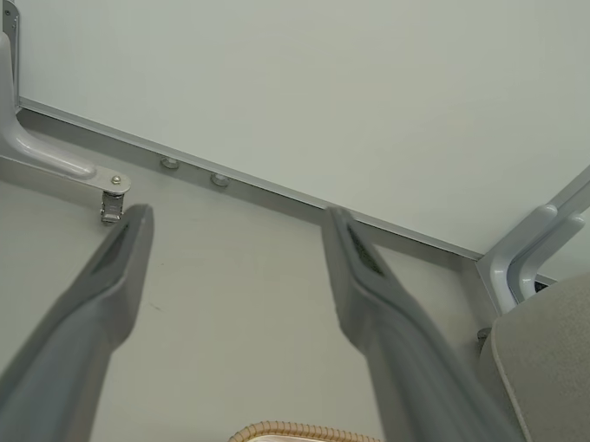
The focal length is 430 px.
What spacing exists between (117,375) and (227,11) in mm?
499

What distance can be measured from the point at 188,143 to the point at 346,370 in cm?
44.1

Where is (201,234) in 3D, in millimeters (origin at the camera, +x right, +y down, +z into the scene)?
(-144, 21, 655)

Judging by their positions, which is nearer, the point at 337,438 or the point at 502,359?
the point at 337,438

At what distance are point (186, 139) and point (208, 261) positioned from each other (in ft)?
0.727

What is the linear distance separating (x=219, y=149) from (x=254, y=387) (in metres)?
0.388

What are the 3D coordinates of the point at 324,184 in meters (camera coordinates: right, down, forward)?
(0.053, -0.068, 0.785)

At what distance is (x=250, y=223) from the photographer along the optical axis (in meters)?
0.733

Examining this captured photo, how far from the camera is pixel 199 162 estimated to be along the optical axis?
2.400ft

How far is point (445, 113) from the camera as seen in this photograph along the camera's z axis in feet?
2.324

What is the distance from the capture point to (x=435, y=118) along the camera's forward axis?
2.340ft

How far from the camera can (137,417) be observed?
17.83 inches

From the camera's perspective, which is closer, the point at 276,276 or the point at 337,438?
the point at 337,438

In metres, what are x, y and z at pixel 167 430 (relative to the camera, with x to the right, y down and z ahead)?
(-0.139, 0.232, 0.461)

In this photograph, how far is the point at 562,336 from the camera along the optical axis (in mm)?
585

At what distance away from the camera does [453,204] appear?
2.711 ft

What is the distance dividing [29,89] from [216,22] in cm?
32.5

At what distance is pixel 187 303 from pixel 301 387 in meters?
0.192

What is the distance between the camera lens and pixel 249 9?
0.575 metres

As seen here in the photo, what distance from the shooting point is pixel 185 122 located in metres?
0.686

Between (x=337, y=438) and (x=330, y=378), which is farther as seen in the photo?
(x=330, y=378)
